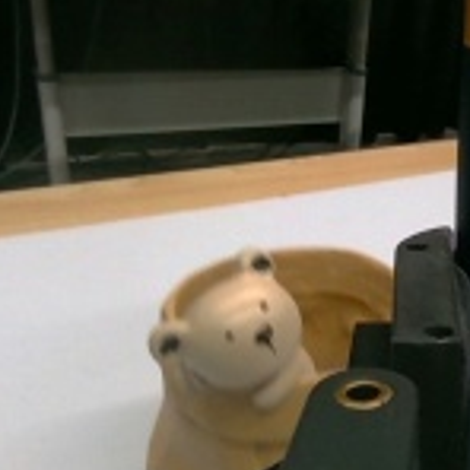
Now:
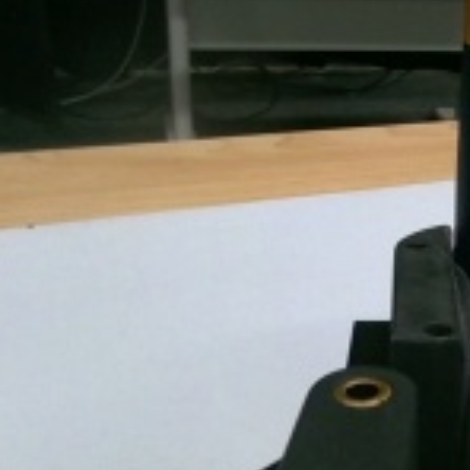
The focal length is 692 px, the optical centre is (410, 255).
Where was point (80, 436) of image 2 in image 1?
out of view
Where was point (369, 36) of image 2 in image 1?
[246, 114]
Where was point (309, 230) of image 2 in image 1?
[154, 240]
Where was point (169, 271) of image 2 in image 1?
[29, 276]
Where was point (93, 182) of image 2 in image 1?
out of view
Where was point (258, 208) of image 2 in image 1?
[110, 227]
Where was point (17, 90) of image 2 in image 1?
out of view
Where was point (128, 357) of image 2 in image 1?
out of view
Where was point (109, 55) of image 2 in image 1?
out of view
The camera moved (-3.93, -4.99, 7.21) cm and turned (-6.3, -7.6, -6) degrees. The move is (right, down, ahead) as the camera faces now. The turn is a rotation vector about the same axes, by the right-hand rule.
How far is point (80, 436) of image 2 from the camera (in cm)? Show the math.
Match in image 1: out of view, so can't triangulate
Depth by eye ~ 21.0 cm
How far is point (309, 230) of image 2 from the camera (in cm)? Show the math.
Match in image 1: (154, 240)
Lens distortion: small
With the camera's turn undone = (154, 240) rotated by (6.3, 7.6, 6) degrees = (259, 144)
Parallax in y = 144 - 230 = -86 px
Pixels from centre = 144 - 255 = -111 px
Depth = (focal length * move down - pixels from centre * move ahead) / parallax = (692 * (-4.99) - (-111) * 7.21) / (-86) = (-3453.08 - (-800.31)) / (-86) = -2652.77 / (-86) = 30.8 cm
